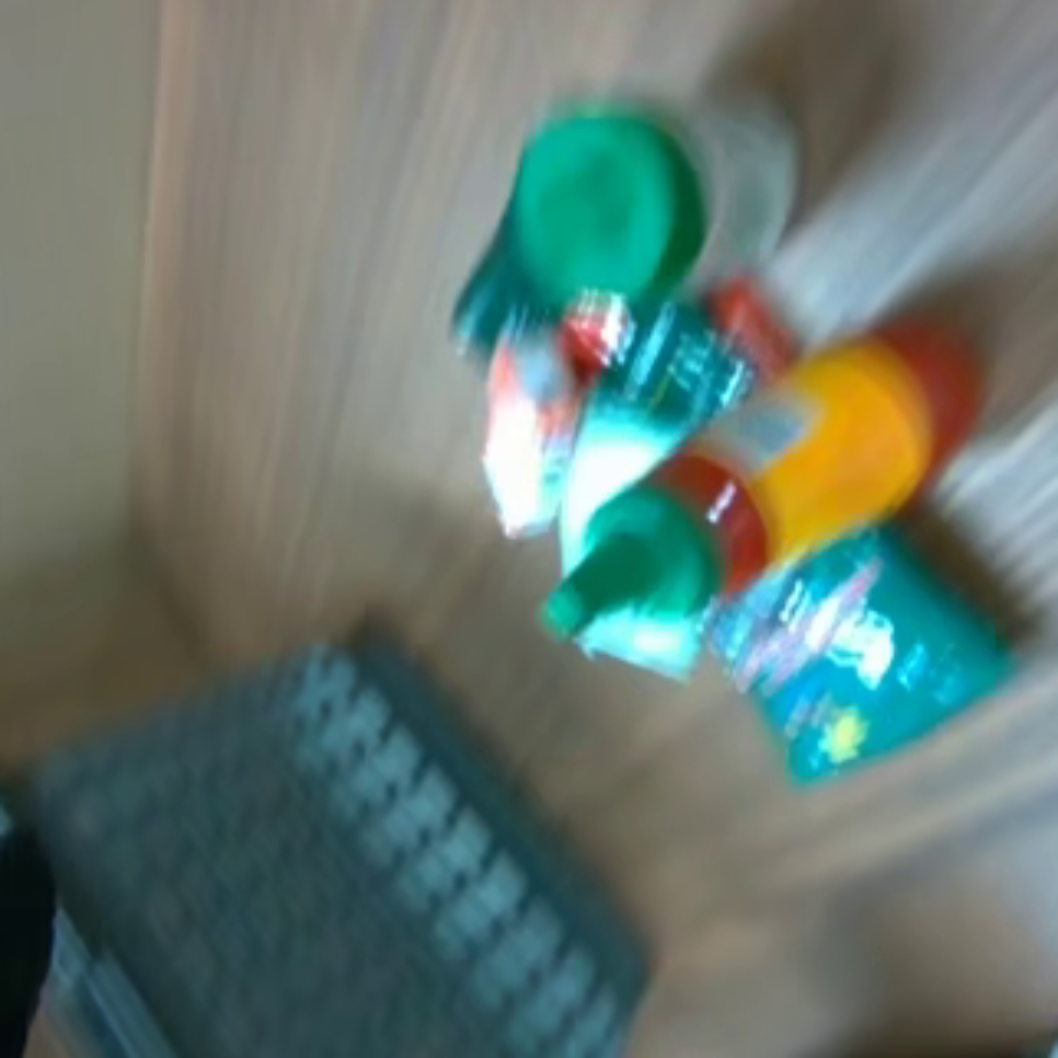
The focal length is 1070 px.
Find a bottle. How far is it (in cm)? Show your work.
Position in the image: (819, 455)
Edge pixels: (714, 421), (801, 552)
Apparent size = sqrt((801 - 714)^2 + (552 - 421)^2) = 157 px
Physical size ≈ 4.5 cm
Distance from the camera = focal length * physical size / apparent size = 1070 * 4.5 / 157 = 30.7 cm
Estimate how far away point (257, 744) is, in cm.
68.3
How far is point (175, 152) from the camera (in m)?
0.718
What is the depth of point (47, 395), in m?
0.869
